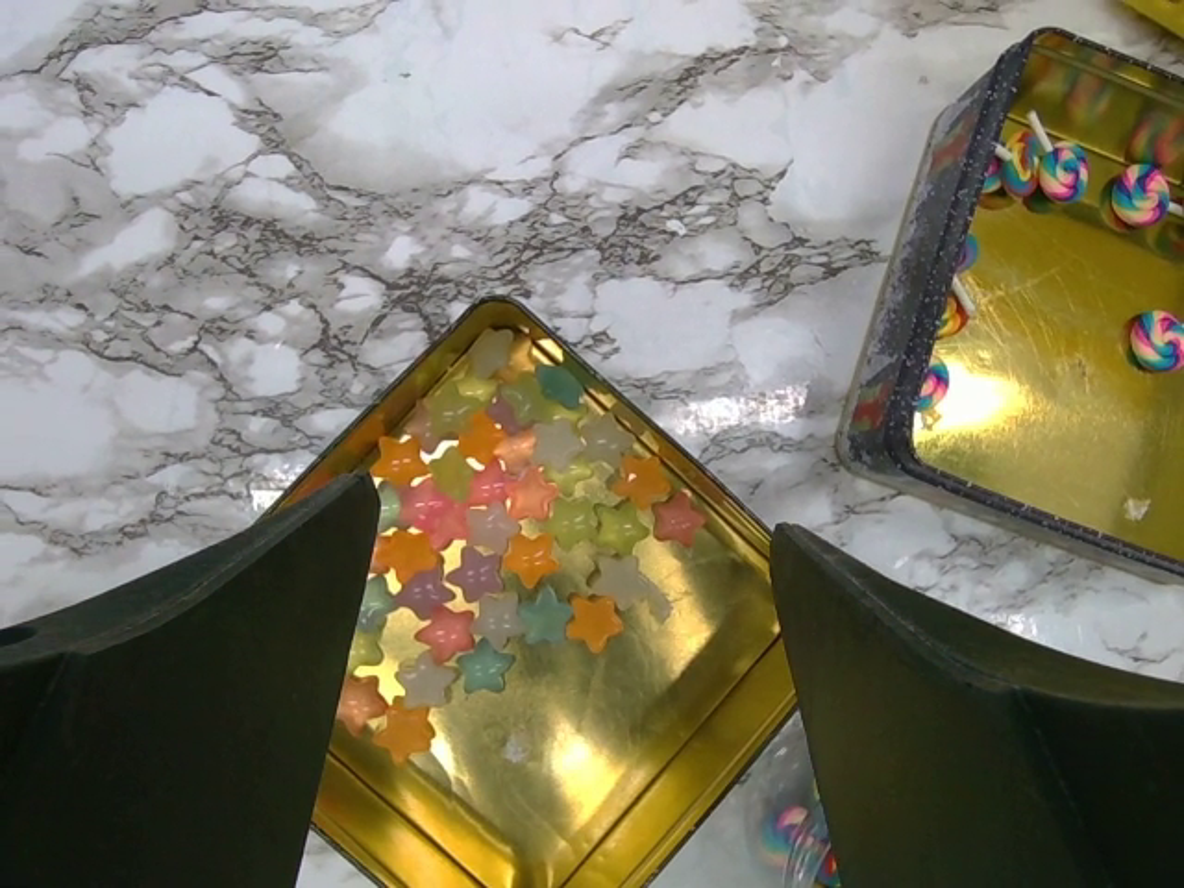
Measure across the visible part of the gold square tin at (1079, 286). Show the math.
Actual size ≈ 18.5 cm
Edges: (1004, 520), (1151, 66)
Size in pixels = sqrt((1151 - 1004)^2 + (520 - 66)^2) = 477 px
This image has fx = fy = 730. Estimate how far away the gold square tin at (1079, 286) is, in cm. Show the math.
Depth = focal length * actual size / size in pixels = 730 * 18.5 / 477 = 28.3 cm
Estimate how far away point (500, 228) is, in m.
0.294
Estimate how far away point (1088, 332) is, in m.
0.310
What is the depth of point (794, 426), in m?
0.301
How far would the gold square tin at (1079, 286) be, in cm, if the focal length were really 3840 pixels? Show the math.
Depth = focal length * actual size / size in pixels = 3840 * 18.5 / 477 = 148.9 cm
